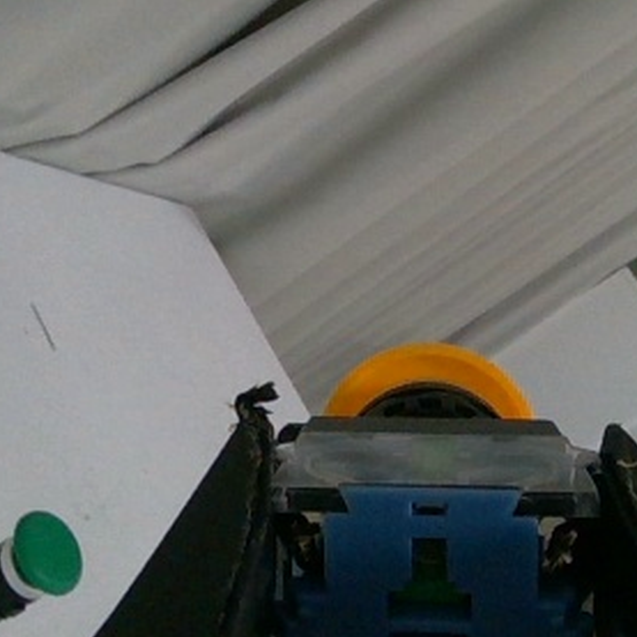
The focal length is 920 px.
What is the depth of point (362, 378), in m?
0.119
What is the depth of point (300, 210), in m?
1.039
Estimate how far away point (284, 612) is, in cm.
8.7
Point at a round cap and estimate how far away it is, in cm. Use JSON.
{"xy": [44, 546], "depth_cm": 39.7}
